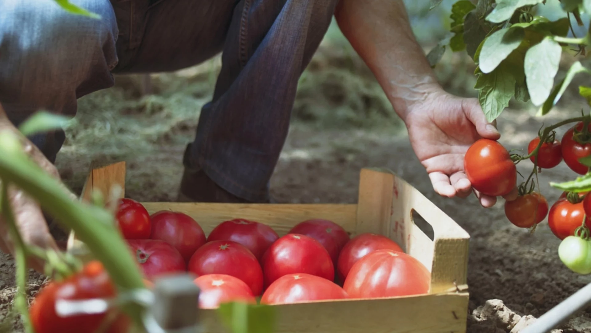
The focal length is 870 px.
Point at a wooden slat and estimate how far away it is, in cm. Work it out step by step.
Location: (367, 316)
Endpoints: (201, 321), (466, 311)
Apparent span = √((466 − 201)² + (321 − 311)²) = 265 px
True span ≈ 28.8 cm
Distance = focal length × true span ÷ apparent span = 870 × 28.8 ÷ 265 = 94.6 cm
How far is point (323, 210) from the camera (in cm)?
128.8
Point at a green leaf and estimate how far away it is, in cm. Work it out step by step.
Location: (542, 69)
Endpoints: (535, 105), (548, 38)
Apparent span = √((548 − 535)² + (105 − 38)²) = 68 px
True span ≈ 7.2 cm
Distance = focal length × true span ÷ apparent span = 870 × 7.2 ÷ 68 = 92.1 cm
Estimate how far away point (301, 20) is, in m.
1.302
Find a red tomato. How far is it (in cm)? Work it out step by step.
Location: (387, 276)
Endpoints: (344, 280), (430, 273)
Apparent span = √((430 − 344)² + (280 − 273)²) = 86 px
True span ≈ 10.1 cm
Distance = focal length × true span ÷ apparent span = 870 × 10.1 ÷ 86 = 102.2 cm
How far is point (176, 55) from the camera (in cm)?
144.2
